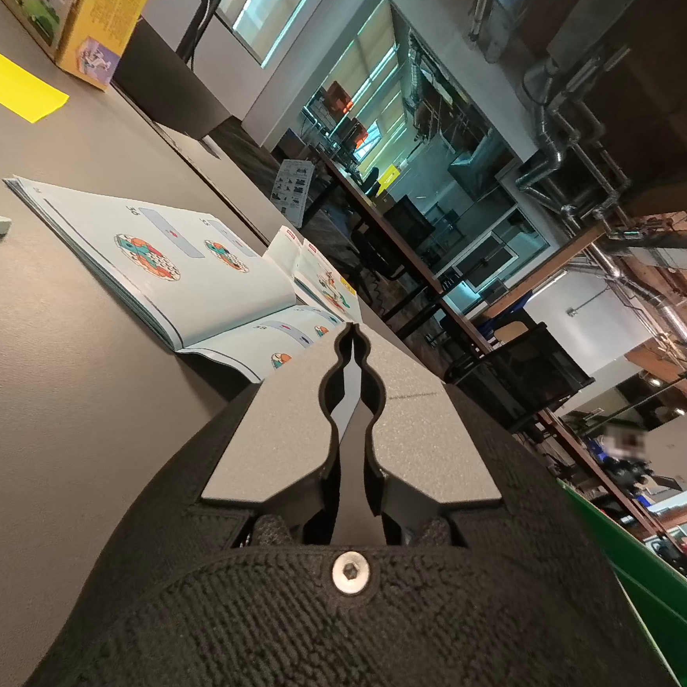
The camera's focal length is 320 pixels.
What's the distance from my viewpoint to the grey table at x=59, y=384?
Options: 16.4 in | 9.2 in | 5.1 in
5.1 in
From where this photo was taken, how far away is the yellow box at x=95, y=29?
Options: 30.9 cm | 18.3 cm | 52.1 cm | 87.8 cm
30.9 cm
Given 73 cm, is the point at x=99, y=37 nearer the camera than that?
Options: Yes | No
Yes
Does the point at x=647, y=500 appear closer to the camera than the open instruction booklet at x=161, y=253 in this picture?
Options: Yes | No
No
